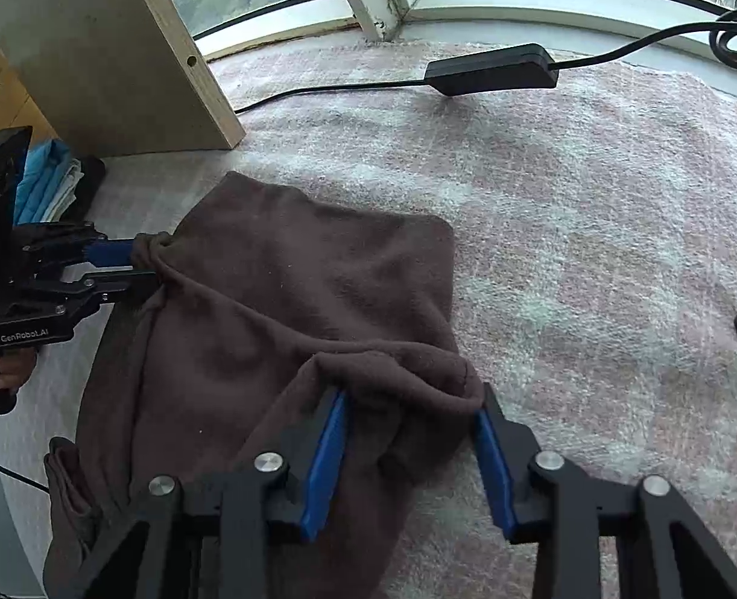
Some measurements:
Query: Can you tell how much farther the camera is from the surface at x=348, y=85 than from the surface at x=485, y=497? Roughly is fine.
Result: 9 centimeters
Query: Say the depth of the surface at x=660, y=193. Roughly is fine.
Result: 11 centimeters
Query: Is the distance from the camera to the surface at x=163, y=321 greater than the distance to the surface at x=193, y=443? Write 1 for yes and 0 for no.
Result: 1
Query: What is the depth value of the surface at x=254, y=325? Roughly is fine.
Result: 15 centimeters
